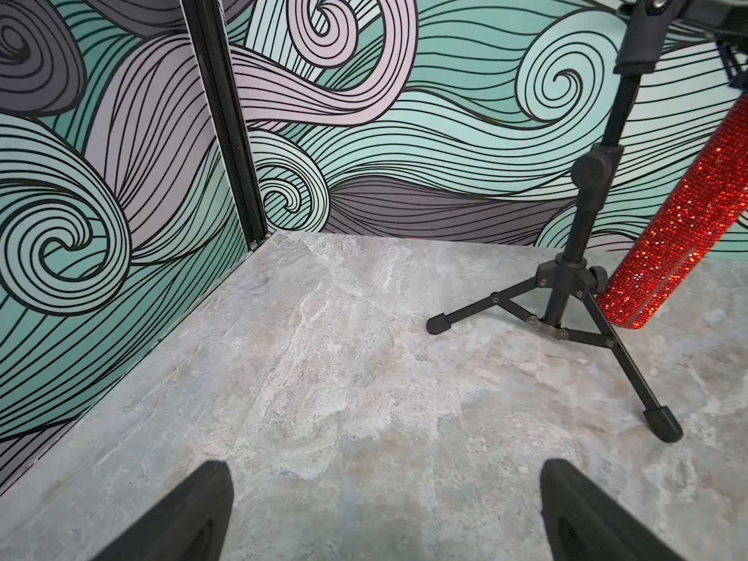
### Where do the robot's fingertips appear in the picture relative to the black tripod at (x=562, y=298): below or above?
In the picture, the robot's fingertips are below the black tripod at (x=562, y=298).

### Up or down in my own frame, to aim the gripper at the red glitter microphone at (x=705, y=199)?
For pointing at the red glitter microphone at (x=705, y=199), the required vertical shift in gripper coordinates is up.

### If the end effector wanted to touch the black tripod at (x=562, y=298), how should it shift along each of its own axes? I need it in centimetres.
The fingertips will meet the black tripod at (x=562, y=298) after a gripper-frame move of 15.0 centimetres to the right, 3.9 centimetres down and 17.6 centimetres forward.

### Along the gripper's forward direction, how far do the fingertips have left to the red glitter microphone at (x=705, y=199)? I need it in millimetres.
The remaining forward travel before the fingers are even with the red glitter microphone at (x=705, y=199) is 137 millimetres.

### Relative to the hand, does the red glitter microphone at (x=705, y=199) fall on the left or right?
The side of the gripper that the red glitter microphone at (x=705, y=199) is on is the right.

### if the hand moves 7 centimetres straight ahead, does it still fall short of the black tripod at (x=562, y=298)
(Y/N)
Y

